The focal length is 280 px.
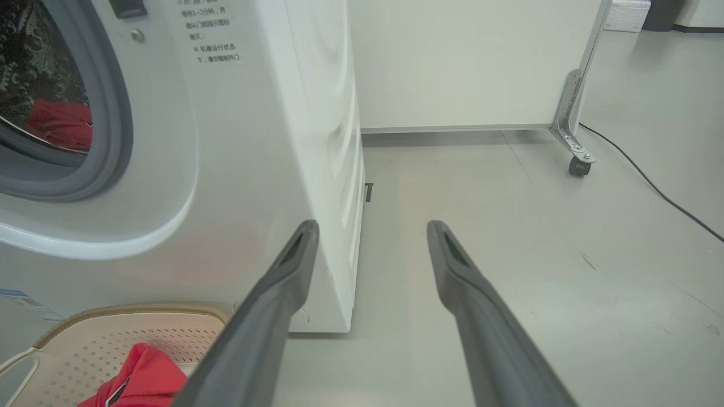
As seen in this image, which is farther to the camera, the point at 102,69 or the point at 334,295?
the point at 334,295

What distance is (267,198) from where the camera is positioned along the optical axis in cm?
23.5

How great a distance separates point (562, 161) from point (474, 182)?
0.261 m

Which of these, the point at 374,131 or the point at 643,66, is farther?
the point at 643,66

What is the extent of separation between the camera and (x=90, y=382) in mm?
349

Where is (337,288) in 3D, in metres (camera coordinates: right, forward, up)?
(-0.028, 0.332, -0.075)

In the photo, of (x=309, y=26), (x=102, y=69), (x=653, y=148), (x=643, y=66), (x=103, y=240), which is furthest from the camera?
(x=643, y=66)

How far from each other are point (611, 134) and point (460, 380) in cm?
89.4

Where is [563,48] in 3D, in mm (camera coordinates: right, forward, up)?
(466, 620, 406)

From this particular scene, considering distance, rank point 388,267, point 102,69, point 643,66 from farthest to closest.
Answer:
1. point 643,66
2. point 388,267
3. point 102,69

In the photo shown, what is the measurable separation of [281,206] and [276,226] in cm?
2.7

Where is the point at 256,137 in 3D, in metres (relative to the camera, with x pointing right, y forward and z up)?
(-0.074, 0.198, 0.062)

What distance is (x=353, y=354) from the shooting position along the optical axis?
0.402 meters

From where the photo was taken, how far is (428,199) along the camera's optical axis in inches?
25.63

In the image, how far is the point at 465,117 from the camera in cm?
74.0

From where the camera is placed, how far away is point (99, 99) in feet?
0.642

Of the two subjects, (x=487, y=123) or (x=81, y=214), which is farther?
(x=487, y=123)

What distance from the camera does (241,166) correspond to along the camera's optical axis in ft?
0.704

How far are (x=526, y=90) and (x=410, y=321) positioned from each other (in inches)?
25.44

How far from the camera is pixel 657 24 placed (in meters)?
2.140

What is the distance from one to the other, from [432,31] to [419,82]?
0.109 metres

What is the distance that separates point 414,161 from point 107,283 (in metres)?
0.690

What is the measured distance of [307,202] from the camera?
238 millimetres
